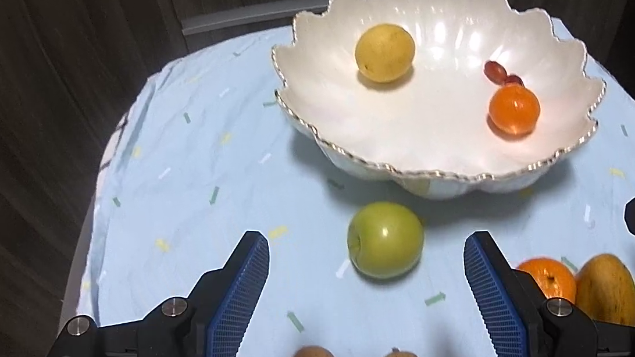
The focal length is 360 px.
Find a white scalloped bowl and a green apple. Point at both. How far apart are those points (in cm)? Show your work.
White scalloped bowl: at (423, 134), depth ≈ 30.2 cm
Green apple: at (385, 233), depth ≈ 20.1 cm
Offset in the image plane ≈ 7.1 cm
Depth offset = 30.2 - 20.1 = 10.1 cm
Total distance = √(offset in the image plane² + depth offset²) = √(7.1² + 10.1²) = 12.3 cm
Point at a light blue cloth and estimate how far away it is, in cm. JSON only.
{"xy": [207, 165], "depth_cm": 28.7}
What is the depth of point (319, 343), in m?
0.192
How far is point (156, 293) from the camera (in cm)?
20.5
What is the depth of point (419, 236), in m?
0.210
